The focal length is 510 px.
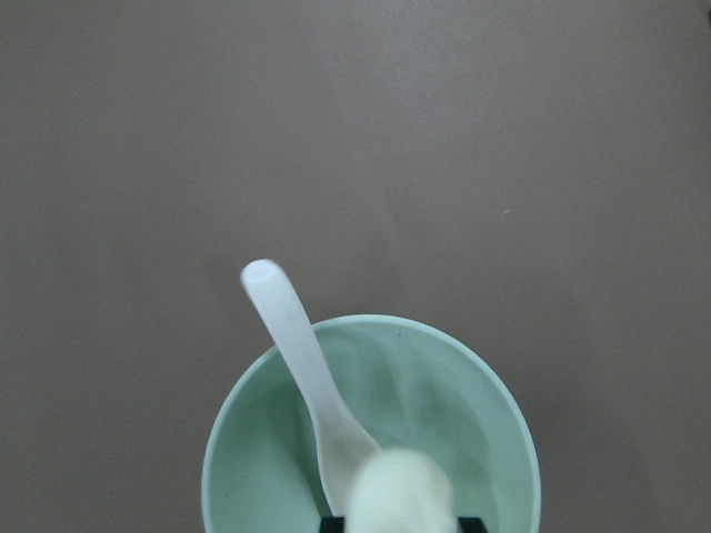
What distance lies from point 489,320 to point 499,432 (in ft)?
0.208

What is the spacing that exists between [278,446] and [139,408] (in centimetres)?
8.1

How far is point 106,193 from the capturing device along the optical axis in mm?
293

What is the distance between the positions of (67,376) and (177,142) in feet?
0.466

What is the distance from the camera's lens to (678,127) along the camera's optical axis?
294 millimetres

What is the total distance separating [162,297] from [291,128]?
0.120 metres

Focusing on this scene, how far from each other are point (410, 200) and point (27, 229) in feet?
0.712

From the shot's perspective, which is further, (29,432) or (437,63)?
(437,63)

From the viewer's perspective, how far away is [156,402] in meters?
0.267

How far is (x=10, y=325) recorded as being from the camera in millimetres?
278

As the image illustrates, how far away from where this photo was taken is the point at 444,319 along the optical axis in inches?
10.76

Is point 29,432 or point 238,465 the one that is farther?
point 29,432

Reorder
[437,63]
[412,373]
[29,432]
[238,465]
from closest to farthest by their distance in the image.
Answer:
[238,465] → [412,373] → [29,432] → [437,63]

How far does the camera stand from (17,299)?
28.1 cm

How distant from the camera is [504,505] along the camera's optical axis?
227mm

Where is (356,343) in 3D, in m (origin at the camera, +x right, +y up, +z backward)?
(0.000, -0.036, -0.235)

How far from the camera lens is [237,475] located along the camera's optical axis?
0.222 m

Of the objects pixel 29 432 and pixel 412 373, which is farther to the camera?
pixel 29 432

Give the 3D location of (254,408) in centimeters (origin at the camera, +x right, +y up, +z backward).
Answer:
(-4.5, -6.3, -22.7)

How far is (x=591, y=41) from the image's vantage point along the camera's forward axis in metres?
0.307

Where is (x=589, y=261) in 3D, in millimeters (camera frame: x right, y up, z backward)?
(126, 2, -278)

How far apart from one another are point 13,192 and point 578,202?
321 millimetres

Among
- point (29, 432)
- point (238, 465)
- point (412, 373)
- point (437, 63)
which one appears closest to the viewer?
point (238, 465)
